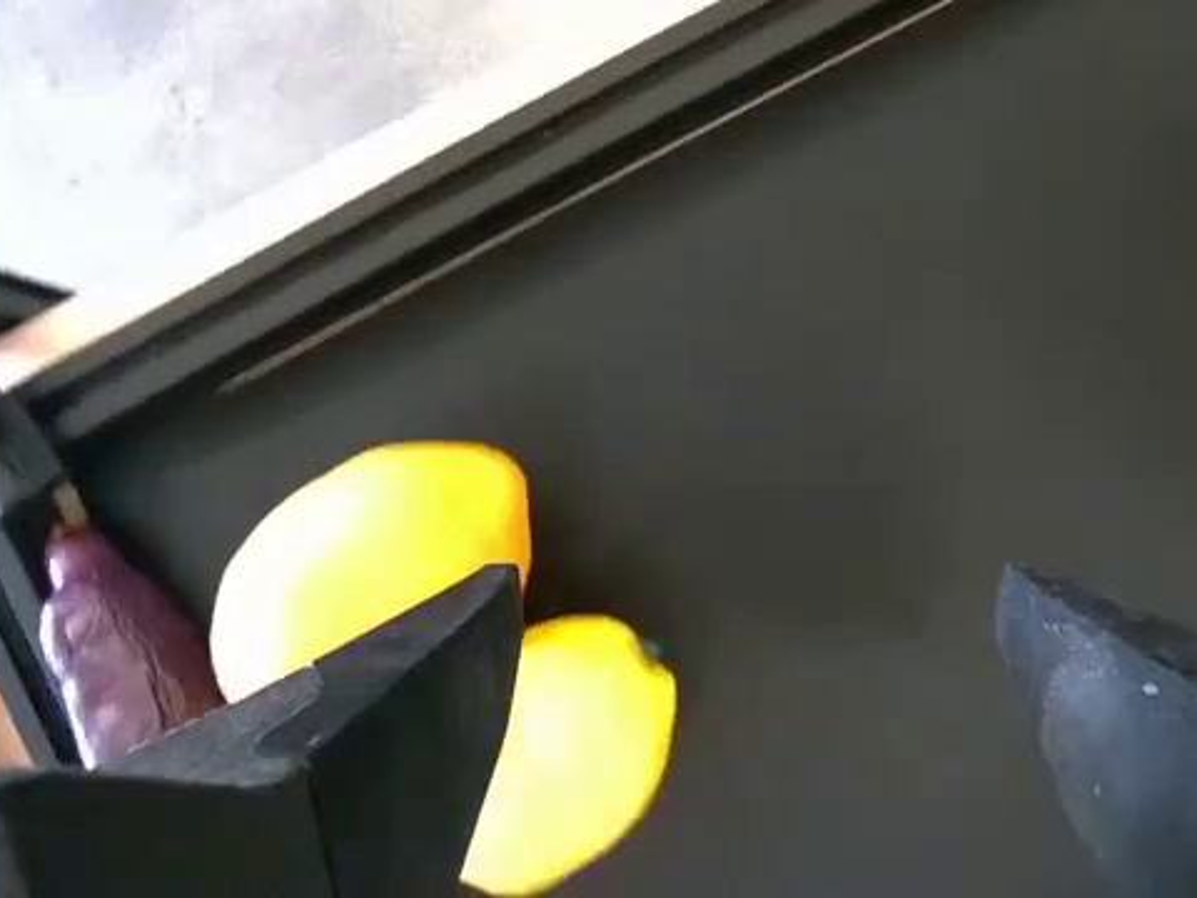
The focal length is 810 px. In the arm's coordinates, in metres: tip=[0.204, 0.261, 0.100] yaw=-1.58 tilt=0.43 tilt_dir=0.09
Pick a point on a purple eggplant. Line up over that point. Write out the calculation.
Purple eggplant: pixel (125, 649)
Going straight down, the gripper lands at: (748, 563)
Gap right in the picture ~ -0.149 m
Gap up in the picture ~ -0.019 m
Picture right, in the arm's axes = (cos(yaw), sin(yaw)) = (cos(-1.58), sin(-1.58)) = (-0.009, -1.000)
Picture up, in the arm's axes = (-sin(yaw), cos(yaw)) = (1.000, -0.009)
Move = gap right * picture right + gap up * picture up = -0.149 * (-0.009, -1.000) + (-0.019) * (1.000, -0.009) = (-0.018, 0.149) m
Goal = tip + move = (0.204, 0.261) + (-0.018, 0.149) = (0.186, 0.410) m
Length of the move = sqrt((-0.018)**2 + 0.149**2) = 0.150 m
Already lined up (within 0.02 m)? 0.150 >= 0.02, so no
